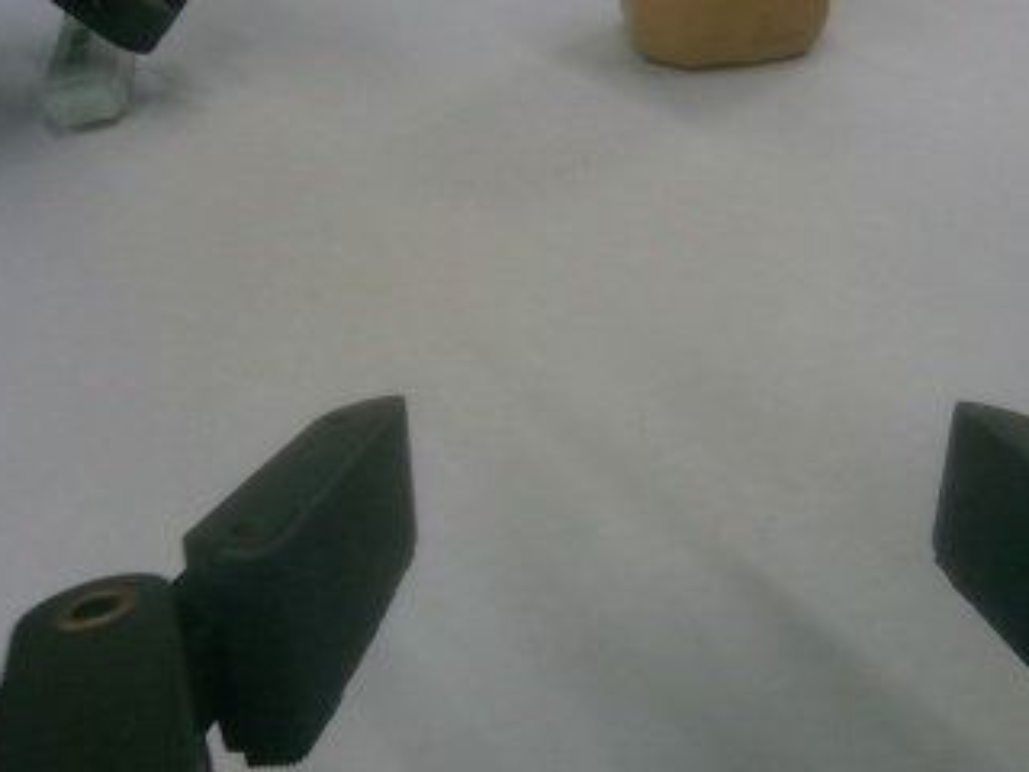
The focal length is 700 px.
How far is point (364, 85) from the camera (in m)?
0.263
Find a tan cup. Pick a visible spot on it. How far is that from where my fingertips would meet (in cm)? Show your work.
Where the fingertips would meet: pixel (664, 439), depth ≈ 11.2 cm
Tan cup: pixel (741, 40), depth ≈ 25.3 cm
Forward = object depth - fingertip depth = 25.3 - 11.2 = 14.1 cm
Right of the fingertips ≈ 3.9 cm
Down from the fingertips ≈ -13.5 cm
Total distance = sqrt(forward^2 + right^2 + down^2) = sqrt(14.1^2 + 3.9^2 + (-13.5)^2) = 19.9 cm
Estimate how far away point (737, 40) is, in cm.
25.3
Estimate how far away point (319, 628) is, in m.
0.071
